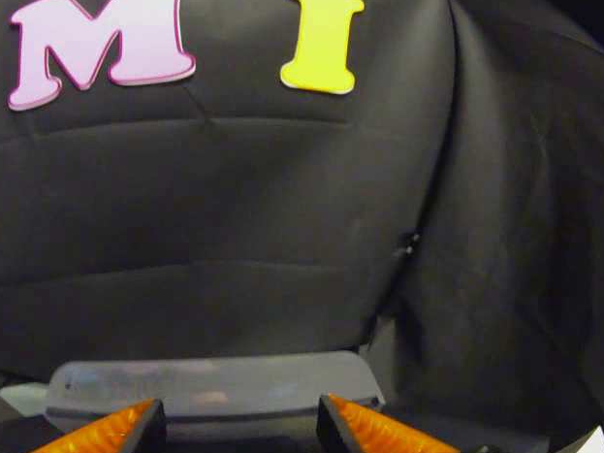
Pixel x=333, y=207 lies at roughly 68 cm from the camera.
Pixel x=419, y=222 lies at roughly 79 cm from the camera.
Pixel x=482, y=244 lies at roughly 64 cm from the camera.
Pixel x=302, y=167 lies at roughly 62 cm from the camera.
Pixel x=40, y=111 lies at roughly 39 cm from the camera.
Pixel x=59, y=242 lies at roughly 49 cm from the camera.
